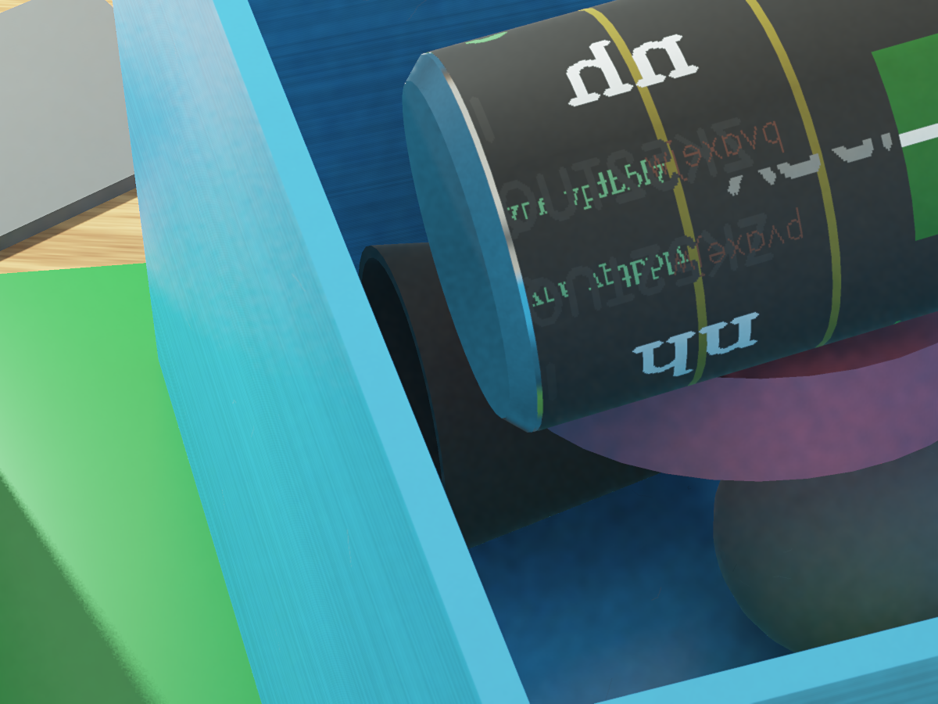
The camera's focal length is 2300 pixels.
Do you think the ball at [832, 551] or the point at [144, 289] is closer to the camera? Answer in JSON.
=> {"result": "ball at [832, 551]"}
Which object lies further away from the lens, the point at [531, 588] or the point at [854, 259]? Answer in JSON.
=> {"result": "point at [531, 588]"}
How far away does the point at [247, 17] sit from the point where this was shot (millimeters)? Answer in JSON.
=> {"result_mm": 375}
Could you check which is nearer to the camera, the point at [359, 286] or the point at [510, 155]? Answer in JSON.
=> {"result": "point at [359, 286]"}
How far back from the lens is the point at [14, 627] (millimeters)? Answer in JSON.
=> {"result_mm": 564}
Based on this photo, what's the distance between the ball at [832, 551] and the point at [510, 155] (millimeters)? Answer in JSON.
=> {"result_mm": 154}
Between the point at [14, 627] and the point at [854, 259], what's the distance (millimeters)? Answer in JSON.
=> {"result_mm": 250}
